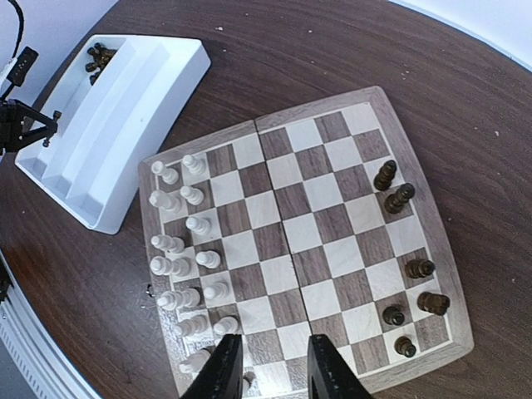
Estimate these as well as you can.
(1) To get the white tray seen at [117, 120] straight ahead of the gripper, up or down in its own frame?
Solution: For pointing at the white tray seen at [117, 120], the required vertical shift in the gripper's own frame is up.
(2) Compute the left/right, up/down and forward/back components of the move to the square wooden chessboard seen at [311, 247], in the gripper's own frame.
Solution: Move 3.4 cm to the right, 5.0 cm down and 14.2 cm forward.
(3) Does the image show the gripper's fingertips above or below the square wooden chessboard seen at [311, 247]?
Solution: In the image, the gripper's fingertips are below the square wooden chessboard seen at [311, 247].
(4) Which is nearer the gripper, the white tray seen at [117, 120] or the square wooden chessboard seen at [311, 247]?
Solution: Looks like the square wooden chessboard.
